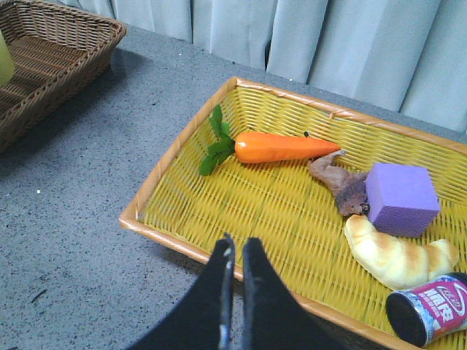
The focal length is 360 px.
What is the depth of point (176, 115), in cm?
54.4
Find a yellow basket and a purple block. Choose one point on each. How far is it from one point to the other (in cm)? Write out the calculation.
Yellow basket: at (273, 202), depth ≈ 43.3 cm
Purple block: at (403, 200), depth ≈ 37.9 cm
Gap in the image plane ≈ 13.1 cm
Depth gap = 43.3 - 37.9 = 5.4 cm
Distance = √(gap in the image plane² + depth gap²) = √(13.1² + 5.4²) = 14.2 cm
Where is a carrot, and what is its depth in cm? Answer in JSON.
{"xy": [253, 147], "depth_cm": 44.7}
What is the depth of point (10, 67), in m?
0.459
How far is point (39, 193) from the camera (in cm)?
42.0
